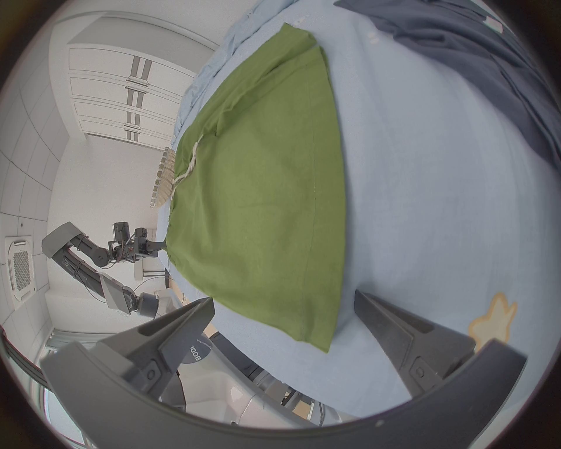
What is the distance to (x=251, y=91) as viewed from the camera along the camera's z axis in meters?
0.162

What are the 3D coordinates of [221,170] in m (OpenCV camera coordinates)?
(-0.082, -0.076, 0.199)

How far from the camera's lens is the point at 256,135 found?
155 mm

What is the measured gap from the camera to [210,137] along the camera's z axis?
244mm

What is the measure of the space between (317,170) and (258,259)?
0.276 feet

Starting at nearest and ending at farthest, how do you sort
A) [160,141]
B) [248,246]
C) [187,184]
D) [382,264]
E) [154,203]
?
[382,264], [248,246], [187,184], [154,203], [160,141]

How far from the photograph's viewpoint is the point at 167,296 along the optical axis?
39.7 centimetres

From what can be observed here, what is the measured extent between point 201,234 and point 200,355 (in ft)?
0.677

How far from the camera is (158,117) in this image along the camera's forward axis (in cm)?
120.2

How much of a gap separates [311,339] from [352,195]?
9.8 centimetres

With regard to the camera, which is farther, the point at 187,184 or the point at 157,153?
the point at 157,153

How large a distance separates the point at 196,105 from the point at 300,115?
830 millimetres

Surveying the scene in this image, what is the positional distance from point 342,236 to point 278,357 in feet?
0.398

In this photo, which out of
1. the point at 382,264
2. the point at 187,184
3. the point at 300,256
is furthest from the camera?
the point at 187,184

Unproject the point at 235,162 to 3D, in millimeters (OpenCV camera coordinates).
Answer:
(-54, -76, 176)

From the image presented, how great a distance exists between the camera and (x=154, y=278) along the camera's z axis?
2531mm

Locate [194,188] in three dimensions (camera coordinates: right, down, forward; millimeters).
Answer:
(-163, -69, 262)

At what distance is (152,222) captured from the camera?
2.615 meters

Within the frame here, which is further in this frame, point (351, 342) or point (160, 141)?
point (160, 141)

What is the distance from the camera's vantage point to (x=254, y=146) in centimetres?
15.3

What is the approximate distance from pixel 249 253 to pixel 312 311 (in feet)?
0.244

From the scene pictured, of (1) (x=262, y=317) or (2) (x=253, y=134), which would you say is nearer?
(1) (x=262, y=317)

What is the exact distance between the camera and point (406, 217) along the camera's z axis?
64mm
